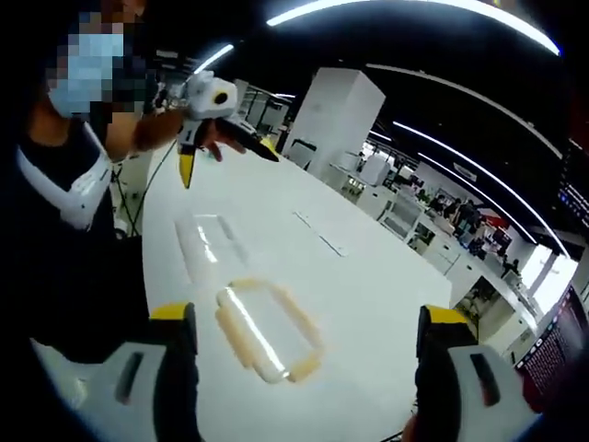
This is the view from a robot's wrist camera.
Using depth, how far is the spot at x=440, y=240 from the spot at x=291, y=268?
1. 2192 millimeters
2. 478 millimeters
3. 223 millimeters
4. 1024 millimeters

1. 2192 millimeters

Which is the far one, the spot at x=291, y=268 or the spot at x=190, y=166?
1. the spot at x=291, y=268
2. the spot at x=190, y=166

1. the spot at x=291, y=268

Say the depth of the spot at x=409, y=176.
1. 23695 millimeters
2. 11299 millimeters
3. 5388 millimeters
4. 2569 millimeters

3. 5388 millimeters

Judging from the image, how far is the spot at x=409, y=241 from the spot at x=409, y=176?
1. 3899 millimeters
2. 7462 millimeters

1. 3899 millimeters

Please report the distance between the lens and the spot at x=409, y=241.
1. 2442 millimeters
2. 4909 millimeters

1. 2442 millimeters

